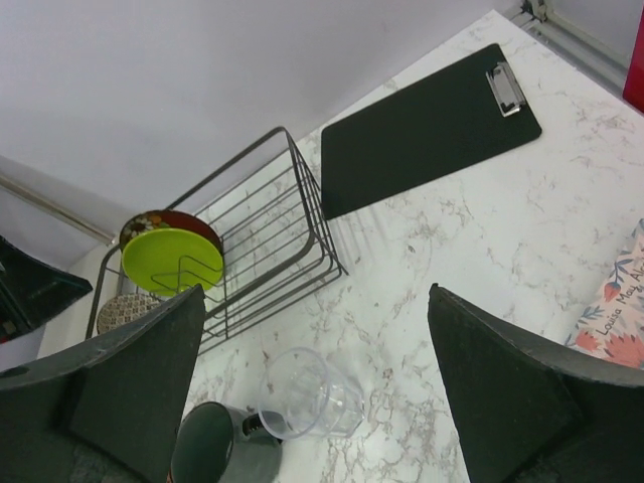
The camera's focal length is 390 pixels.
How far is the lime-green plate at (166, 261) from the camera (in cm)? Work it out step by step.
True span ≈ 14.9 cm
Edge pixels: (122, 262), (222, 262)
Apparent span = 222 - 122 = 100 px
Depth = focal length × true span / apparent span = 390 × 14.9 / 100 = 58.1 cm
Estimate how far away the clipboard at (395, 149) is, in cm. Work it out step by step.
True span ≈ 30.7 cm
Edge pixels: (321, 187), (519, 88)
Apparent span = √((519 - 321)² + (187 - 88)²) = 221 px
Depth = focal length × true span / apparent span = 390 × 30.7 / 221 = 54.2 cm
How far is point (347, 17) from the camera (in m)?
0.595
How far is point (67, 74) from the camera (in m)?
0.583
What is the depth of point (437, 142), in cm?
54.4
